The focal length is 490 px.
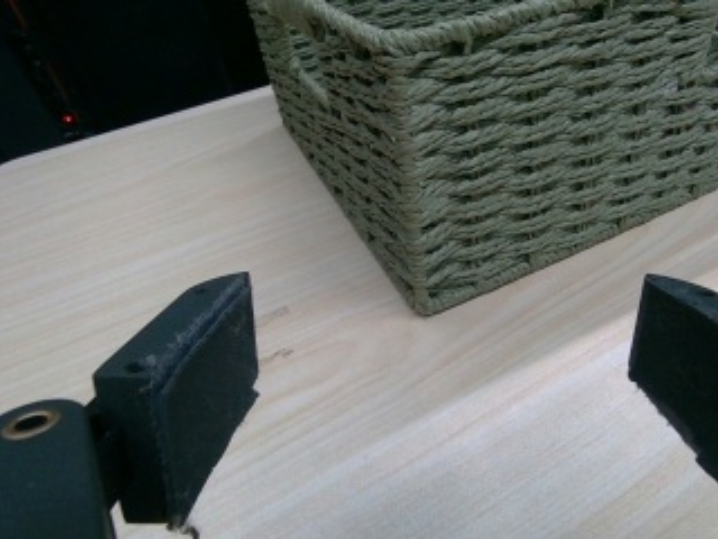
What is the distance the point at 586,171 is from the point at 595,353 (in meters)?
0.082

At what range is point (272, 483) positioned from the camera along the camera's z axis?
0.607 feet

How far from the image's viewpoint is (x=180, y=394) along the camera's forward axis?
0.075 metres

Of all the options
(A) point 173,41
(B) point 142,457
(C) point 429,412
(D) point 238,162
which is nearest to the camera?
(B) point 142,457

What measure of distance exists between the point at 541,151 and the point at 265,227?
0.570 feet

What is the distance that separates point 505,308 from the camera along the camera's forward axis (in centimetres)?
22.5

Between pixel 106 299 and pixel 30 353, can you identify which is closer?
pixel 30 353

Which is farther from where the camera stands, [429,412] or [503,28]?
[429,412]

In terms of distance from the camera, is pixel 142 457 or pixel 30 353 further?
pixel 30 353

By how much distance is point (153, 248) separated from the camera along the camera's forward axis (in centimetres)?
31.2

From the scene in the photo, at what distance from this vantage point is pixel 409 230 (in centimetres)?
20.0

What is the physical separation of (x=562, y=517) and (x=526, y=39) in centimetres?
16.7

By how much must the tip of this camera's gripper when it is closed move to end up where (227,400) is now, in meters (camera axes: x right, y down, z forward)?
(-0.043, 0.016, -0.021)

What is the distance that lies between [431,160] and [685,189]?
0.527 ft

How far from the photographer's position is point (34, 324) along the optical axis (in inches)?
10.97

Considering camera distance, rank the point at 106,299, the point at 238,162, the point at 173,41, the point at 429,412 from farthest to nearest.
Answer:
the point at 173,41, the point at 238,162, the point at 106,299, the point at 429,412

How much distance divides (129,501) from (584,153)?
20.8 cm

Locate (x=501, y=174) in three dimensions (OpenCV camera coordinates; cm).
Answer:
(5.9, -4.0, 19.8)

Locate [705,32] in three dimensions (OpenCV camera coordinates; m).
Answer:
(0.150, -0.103, 0.197)

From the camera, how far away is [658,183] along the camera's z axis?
0.236 metres

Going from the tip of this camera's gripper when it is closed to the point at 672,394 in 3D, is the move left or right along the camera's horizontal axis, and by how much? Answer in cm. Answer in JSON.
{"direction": "right", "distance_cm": 3.8}

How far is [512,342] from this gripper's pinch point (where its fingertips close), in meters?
0.112

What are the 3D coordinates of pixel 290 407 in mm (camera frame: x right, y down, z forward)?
(-28, 58, 208)

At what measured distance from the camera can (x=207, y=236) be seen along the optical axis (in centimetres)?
31.2

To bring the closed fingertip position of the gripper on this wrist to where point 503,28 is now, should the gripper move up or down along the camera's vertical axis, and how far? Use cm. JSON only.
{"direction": "up", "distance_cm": 9.2}

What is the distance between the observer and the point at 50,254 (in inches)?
12.85

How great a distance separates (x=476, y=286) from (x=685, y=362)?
0.146 meters
